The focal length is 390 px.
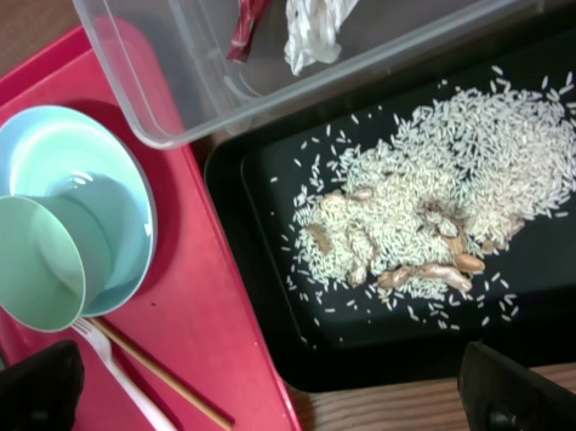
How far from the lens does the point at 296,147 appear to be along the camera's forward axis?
0.279 metres

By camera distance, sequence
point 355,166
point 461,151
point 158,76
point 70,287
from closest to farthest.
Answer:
point 158,76 → point 461,151 → point 355,166 → point 70,287

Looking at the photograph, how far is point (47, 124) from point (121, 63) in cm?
16.9

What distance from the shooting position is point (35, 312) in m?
0.335

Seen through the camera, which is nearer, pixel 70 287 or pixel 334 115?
pixel 334 115

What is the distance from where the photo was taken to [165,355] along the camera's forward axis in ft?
1.152

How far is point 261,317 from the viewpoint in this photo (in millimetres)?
288

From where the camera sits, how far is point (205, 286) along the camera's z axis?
0.324 m

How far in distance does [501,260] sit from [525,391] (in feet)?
0.685

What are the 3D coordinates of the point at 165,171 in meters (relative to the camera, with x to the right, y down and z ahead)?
(-0.098, -0.035, 0.311)

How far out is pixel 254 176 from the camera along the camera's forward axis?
0.292 m

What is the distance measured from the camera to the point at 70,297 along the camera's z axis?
0.353 metres

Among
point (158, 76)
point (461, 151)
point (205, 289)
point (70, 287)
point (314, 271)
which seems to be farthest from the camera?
point (70, 287)

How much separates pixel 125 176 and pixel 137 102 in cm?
13.1

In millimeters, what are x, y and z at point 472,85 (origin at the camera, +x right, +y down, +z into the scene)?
(111, -79, 241)

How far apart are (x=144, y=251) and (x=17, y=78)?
0.182 meters

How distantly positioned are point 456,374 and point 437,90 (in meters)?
0.182

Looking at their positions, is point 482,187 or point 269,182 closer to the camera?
point 482,187

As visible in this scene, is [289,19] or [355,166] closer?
[289,19]

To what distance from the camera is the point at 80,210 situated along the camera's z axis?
323mm

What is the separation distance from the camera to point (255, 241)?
0.296m

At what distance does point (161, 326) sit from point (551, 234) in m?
0.304

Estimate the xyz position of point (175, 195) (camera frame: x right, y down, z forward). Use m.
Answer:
(-0.091, -0.016, 0.313)
